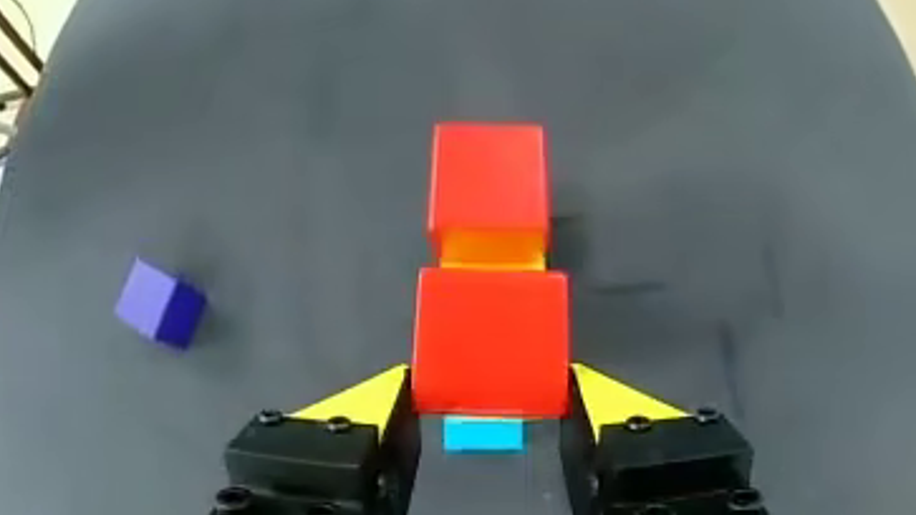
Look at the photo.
Judging by the image, how wide do you think the red cube at (488,324) is?
(A) 1.7 cm
(B) 4.9 cm
(C) 8.3 cm
(D) 2.9 cm
D
Give me the depth of the red cube at (488,324).
(A) 6.7 cm
(B) 9.9 cm
B
i need the depth for the small purple cube at (157,304)
(A) 41.6 cm
(B) 19.9 cm
B
The red cube at (488,324) is how far from the small purple cube at (157,304)?
(A) 18.7 cm
(B) 11.5 cm
(C) 4.4 cm
(D) 7.1 cm
A
